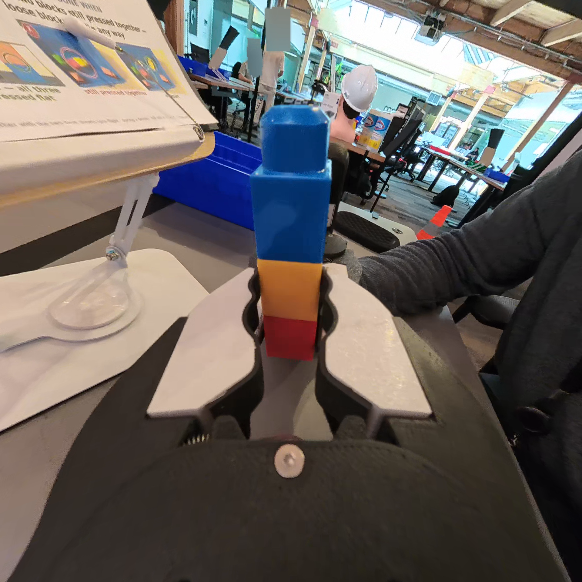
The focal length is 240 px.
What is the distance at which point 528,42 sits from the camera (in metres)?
4.62

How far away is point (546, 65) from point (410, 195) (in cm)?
391.8

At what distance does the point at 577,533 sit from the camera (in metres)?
0.23

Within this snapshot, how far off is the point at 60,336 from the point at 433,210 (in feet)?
16.42

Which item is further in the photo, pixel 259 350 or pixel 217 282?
pixel 217 282

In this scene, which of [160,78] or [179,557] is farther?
[160,78]

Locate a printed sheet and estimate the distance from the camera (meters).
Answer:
(78, 63), 0.157 meters

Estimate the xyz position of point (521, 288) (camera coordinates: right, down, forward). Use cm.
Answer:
(182.9, -2.3, 194.0)

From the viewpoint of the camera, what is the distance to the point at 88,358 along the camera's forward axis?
217mm

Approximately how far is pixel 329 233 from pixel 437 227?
1.46 metres

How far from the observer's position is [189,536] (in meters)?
0.04

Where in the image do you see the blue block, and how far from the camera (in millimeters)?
(291, 214), 98 millimeters

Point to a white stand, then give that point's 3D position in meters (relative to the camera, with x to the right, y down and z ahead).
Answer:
(126,220), at (-0.181, -0.078, 0.269)

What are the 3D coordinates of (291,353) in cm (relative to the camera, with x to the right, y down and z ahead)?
(0.0, 3.9, 15.4)

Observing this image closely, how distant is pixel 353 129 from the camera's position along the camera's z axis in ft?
5.33

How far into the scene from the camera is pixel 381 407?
0.205ft

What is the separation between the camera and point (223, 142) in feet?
1.89

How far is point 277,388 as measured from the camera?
0.824ft

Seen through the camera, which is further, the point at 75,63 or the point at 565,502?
the point at 565,502

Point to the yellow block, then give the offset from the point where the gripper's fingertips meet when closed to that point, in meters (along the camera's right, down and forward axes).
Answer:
[289, 289], offset (0.000, 0.010, -0.019)

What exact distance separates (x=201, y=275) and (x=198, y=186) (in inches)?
7.82
